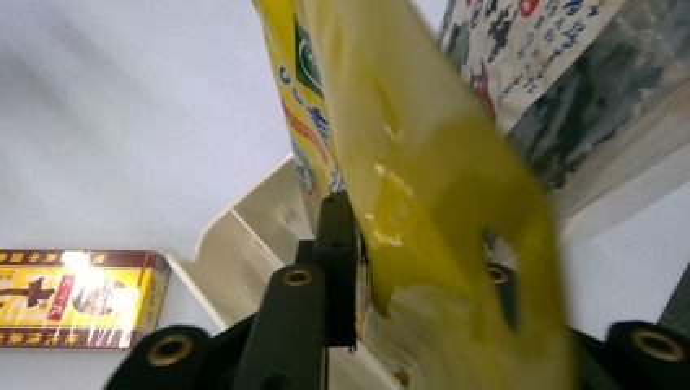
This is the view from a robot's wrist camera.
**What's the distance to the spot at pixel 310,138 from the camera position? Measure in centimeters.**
12.6

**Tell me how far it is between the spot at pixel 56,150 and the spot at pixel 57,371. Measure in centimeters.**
17.6

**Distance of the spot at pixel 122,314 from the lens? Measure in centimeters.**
20.8

